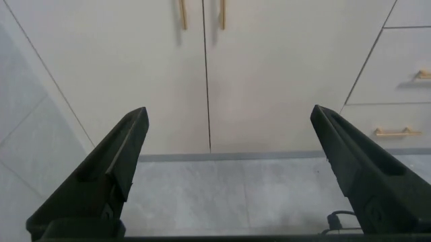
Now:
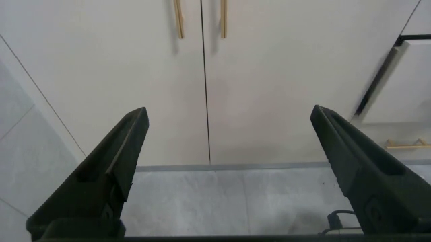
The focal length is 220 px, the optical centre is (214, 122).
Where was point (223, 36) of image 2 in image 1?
[222, 28]
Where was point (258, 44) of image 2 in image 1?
[255, 36]
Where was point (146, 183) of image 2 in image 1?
[149, 172]
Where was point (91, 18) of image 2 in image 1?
[104, 12]
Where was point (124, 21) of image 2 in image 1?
[134, 14]
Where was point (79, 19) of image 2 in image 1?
[93, 13]
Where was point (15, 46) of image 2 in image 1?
[34, 38]
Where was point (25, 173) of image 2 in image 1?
[39, 157]
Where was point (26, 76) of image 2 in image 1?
[42, 67]
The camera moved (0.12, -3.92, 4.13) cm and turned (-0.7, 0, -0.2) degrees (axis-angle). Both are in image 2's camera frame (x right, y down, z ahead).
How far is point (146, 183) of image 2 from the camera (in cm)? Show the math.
Match in image 1: (149, 172)
Lens distortion: small
Without the rotation = (149, 172) rotated by (0.7, 0, 0.2) degrees = (149, 169)
Parallax in y = 169 - 183 = -14 px
Pixels from centre = 169 - 122 = 47 px
Depth = (focal length * move down - pixels from centre * move ahead) / parallax = (220 * (-3.92) - 47 * 4.13) / (-14) = (-862.4 - 194.11) / (-14) = -1056.51 / (-14) = 75.5 cm
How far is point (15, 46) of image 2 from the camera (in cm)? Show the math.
Match in image 1: (34, 38)
Lens distortion: small
Without the rotation = (34, 38) rotated by (0.7, 0, 0.2) degrees = (33, 34)
Parallax in x = 33 - 15 = 18 px
Pixels from centre = 33 - 214 = -181 px
Depth = (focal length * move right - pixels from centre * move ahead) / parallax = (220 * 0.12 - (-181) * 4.13) / 18 = (26.4 - (-747.53)) / 18 = 773.93 / 18 = 43.0 cm
